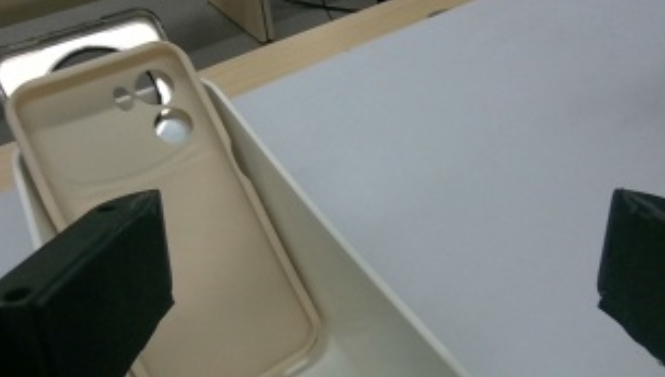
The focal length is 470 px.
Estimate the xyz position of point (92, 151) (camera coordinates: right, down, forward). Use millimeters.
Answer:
(-110, -17, 219)

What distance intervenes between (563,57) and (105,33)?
1.215ft

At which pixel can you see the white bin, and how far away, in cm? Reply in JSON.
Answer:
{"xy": [339, 245], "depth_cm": 16.7}

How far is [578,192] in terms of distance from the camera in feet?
0.996

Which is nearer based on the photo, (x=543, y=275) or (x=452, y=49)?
(x=543, y=275)

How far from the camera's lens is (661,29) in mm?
434

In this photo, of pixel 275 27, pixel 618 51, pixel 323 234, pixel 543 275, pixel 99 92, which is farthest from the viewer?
pixel 275 27

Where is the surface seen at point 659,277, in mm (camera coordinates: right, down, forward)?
(56, 15, 79)

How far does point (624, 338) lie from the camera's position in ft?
0.765

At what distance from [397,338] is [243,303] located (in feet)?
0.307

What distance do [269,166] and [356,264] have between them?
0.213 feet

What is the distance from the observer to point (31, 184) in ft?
0.668

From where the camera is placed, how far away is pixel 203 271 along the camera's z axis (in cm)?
22.5

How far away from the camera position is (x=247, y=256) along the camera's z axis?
230 mm

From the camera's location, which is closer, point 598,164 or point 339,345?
point 339,345

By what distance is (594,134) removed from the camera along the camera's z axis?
0.342m

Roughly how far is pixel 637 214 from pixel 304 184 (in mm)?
254

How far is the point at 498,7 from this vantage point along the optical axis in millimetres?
490
